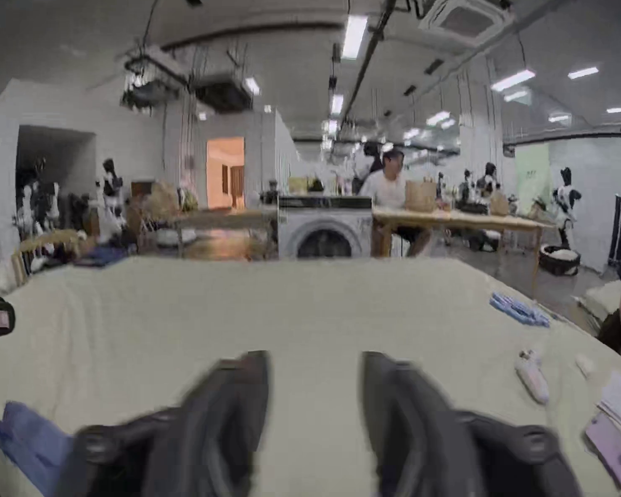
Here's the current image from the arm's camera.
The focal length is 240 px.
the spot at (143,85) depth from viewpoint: 367 centimeters.
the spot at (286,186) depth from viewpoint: 734 centimeters.
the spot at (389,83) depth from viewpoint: 617 centimeters.
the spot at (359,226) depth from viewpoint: 144 centimeters.
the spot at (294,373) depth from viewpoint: 37 centimeters.
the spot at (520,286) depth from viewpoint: 196 centimeters.
